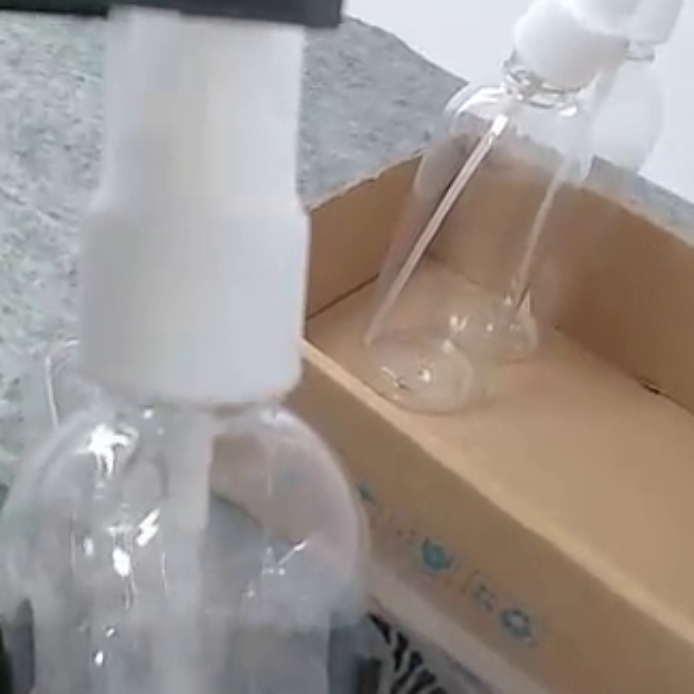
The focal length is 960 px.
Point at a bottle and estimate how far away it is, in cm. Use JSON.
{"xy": [451, 317], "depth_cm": 30.8}
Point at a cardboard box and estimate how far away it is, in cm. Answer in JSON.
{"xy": [607, 534], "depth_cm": 28.4}
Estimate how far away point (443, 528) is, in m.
0.220
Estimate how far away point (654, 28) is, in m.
0.224
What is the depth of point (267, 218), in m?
0.096
